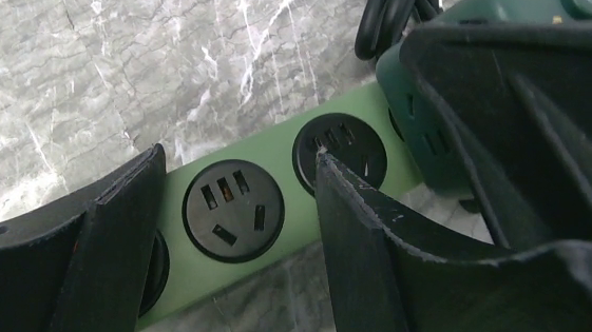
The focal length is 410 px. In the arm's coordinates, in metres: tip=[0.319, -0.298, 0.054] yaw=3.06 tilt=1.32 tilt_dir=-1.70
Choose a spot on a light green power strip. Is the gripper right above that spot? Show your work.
Light green power strip: at (197, 276)
Where the gripper would land: (238, 163)
Offset right in the picture: about -0.012 m
Offset up in the picture: about -0.039 m
Picture right, in the arm's axes = (cos(yaw), sin(yaw)) = (cos(3.06), sin(3.06)) = (-0.997, 0.082)
Picture up, in the arm's axes = (-sin(yaw), cos(yaw)) = (-0.082, -0.997)
Move = offset right * picture right + offset up * picture up = -0.012 * (-0.997, 0.082) + (-0.039) * (-0.082, -0.997) = (0.015, 0.038) m
Goal = tip + move = (0.319, -0.298) + (0.015, 0.038) = (0.334, -0.260) m
Distance to move = sqrt(0.015^2 + 0.038^2) = 0.041 m
Lined up (within 0.02 m)? 0.041 >= 0.02, so no
